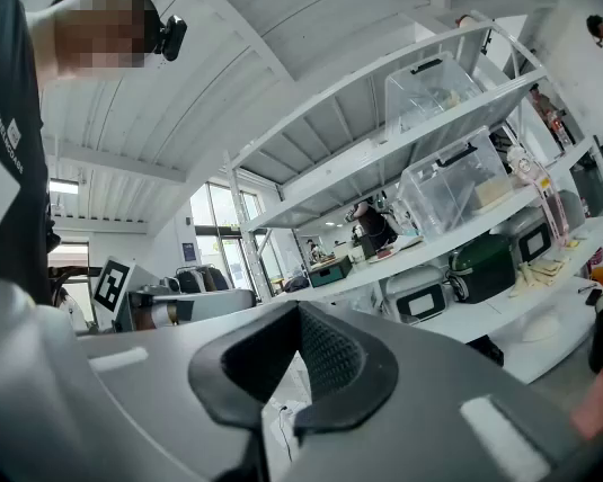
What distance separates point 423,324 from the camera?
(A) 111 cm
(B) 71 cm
B
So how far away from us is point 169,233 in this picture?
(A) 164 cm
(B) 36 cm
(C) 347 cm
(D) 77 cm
C
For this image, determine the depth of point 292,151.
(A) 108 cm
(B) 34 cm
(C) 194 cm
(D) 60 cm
A
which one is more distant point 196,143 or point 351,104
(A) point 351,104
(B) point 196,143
B
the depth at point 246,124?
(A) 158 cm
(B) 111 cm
A
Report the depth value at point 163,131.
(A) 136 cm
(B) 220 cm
A
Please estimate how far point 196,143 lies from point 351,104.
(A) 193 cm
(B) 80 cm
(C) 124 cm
A
